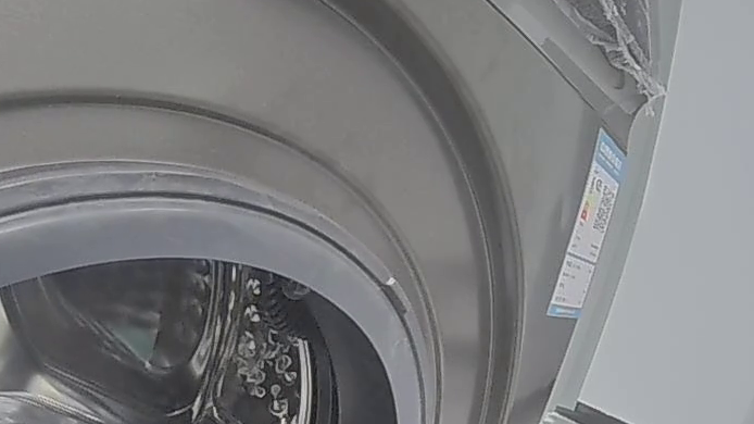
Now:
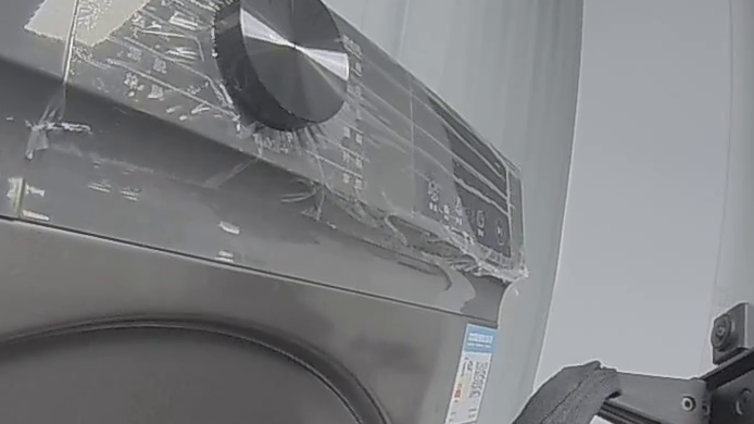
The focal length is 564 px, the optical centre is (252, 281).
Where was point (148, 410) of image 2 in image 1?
[212, 59]
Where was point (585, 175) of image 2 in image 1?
[680, 102]
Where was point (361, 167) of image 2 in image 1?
out of view
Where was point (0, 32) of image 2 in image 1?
out of view
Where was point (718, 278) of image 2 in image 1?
out of view
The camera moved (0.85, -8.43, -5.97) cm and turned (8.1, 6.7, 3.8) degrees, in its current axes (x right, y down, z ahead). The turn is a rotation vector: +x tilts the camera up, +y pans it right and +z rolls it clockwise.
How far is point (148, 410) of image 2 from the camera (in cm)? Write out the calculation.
In image 1: (212, 59)
Lens distortion: too large to triangulate
Depth by eye ≈ 20.5 cm
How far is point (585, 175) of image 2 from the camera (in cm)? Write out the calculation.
In image 1: (680, 102)
Lens distortion: too large to triangulate
Depth by eye ≈ 231.4 cm
